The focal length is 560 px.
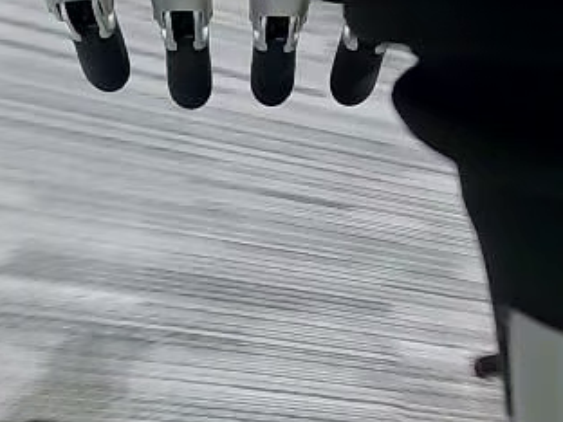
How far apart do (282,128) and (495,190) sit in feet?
1.987

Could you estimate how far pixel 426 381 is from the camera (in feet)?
2.046

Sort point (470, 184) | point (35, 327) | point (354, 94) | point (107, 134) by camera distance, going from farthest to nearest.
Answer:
point (107, 134)
point (35, 327)
point (354, 94)
point (470, 184)

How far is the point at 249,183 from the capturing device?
2.045 feet

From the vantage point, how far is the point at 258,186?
0.626 metres

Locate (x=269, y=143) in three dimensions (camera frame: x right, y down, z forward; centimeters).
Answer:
(-1.5, -7.8, 64.9)

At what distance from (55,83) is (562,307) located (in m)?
0.606

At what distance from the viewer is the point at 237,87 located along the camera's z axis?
26.00 inches

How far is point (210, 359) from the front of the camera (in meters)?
0.549

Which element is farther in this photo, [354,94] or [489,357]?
[489,357]

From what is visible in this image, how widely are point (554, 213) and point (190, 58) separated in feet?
0.481

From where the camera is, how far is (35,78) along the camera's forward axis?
1.903 feet

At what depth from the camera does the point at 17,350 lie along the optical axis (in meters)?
0.491

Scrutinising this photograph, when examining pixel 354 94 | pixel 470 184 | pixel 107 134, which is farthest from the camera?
pixel 107 134

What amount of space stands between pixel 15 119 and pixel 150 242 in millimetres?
189

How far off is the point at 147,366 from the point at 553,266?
50.8 cm

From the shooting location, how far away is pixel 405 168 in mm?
707

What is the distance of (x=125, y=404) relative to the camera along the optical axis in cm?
51.0

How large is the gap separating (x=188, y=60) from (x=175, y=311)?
402 mm

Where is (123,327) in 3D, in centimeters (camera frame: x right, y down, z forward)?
(-15.2, 11.2, 52.9)

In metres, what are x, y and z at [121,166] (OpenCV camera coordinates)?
(-0.168, -0.047, 0.579)

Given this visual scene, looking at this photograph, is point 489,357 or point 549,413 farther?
point 489,357
